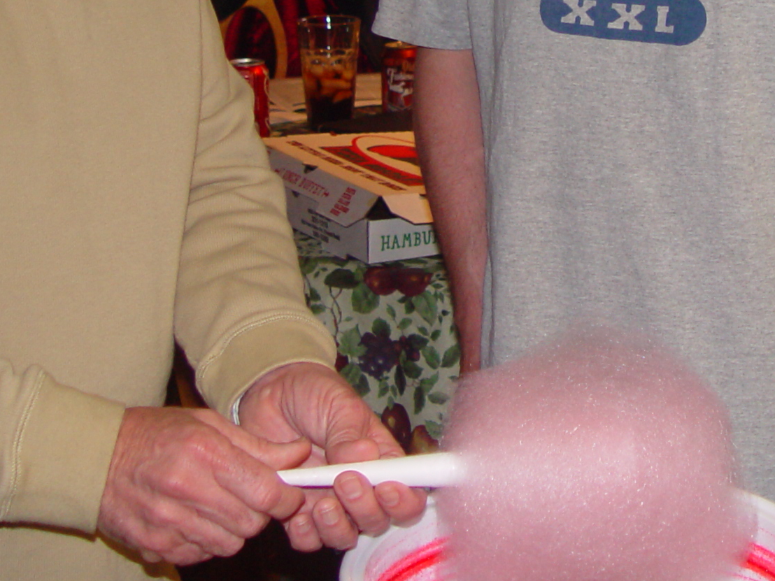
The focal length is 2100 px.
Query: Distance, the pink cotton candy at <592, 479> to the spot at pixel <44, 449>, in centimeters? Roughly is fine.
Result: 30
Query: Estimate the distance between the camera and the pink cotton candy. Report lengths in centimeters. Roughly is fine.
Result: 110
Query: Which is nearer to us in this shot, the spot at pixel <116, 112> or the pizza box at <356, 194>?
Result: spot at pixel <116, 112>
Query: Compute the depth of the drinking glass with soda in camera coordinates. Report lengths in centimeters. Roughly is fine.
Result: 230
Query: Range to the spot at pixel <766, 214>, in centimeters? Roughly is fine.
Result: 137
